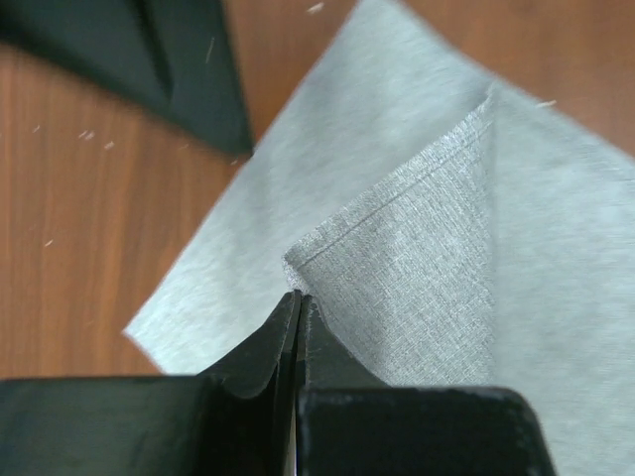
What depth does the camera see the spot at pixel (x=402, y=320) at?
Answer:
7.1in.
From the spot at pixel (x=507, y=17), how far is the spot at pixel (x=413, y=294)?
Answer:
6.0in.
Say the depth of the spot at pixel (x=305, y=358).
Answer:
3.4in.
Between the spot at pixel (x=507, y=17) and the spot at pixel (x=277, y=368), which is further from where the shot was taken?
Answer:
The spot at pixel (x=507, y=17).
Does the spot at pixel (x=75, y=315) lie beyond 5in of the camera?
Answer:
Yes.
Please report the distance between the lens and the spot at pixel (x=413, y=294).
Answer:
7.1in.
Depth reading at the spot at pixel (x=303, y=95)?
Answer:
9.0in.
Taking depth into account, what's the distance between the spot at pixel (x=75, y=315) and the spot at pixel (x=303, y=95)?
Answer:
8.5in.
